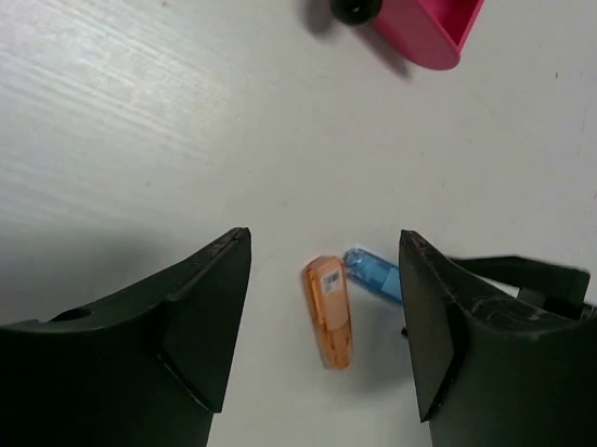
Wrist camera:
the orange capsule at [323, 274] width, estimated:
1.1 in
